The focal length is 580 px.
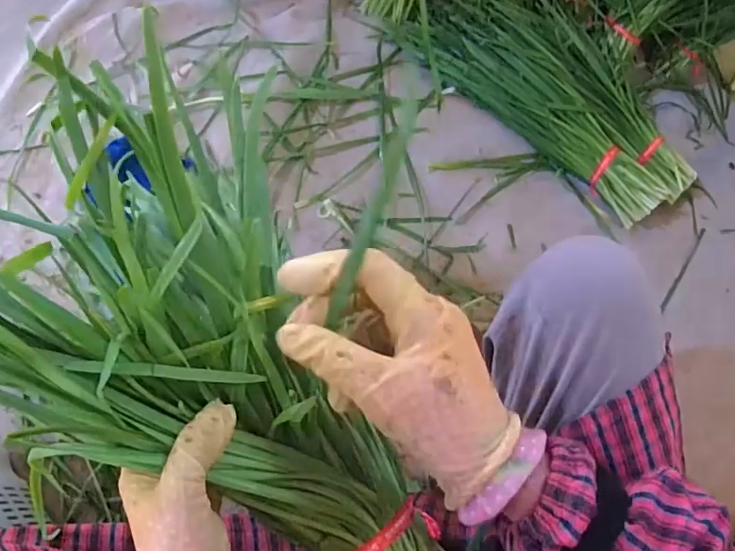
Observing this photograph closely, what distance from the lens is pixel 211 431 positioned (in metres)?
0.281

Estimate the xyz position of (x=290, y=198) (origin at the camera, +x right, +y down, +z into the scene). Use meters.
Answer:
(-0.103, -0.107, 0.793)

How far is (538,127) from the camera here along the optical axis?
87.0cm

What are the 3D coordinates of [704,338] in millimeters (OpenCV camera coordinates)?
(557, 79, 828)

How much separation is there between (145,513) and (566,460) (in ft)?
0.716

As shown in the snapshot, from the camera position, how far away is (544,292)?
0.369 m

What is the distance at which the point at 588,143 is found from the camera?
83.8 cm

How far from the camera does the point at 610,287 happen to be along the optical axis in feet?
1.139

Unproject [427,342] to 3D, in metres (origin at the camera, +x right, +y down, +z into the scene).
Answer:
(0.029, 0.031, 0.275)

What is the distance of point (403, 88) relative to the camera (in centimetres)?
88.5

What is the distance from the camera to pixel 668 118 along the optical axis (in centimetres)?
96.3

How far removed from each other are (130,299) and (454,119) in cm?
70.6

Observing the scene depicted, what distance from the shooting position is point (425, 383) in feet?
0.884

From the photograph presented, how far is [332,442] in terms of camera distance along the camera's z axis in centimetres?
36.0
